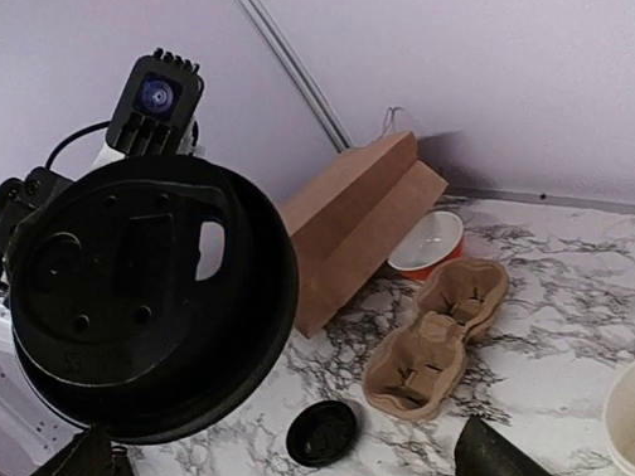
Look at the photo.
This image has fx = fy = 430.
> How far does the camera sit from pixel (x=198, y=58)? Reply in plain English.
The scene depth at pixel (x=198, y=58) is 0.761 m.
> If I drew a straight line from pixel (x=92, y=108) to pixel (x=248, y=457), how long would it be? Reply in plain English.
The estimated distance from pixel (x=248, y=457) to pixel (x=92, y=108) is 0.617 m.
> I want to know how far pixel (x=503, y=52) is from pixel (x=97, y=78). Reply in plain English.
The segment joining pixel (x=503, y=52) and pixel (x=97, y=78) has a length of 0.653 m.
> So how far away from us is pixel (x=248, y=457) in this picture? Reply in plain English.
From where the picture was taken, pixel (x=248, y=457) is about 0.519 m away.
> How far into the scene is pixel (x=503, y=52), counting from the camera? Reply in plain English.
The range from the camera to pixel (x=503, y=52) is 0.506 m.
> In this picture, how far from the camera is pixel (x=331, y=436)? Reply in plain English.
The camera sees pixel (x=331, y=436) at a depth of 0.480 m.
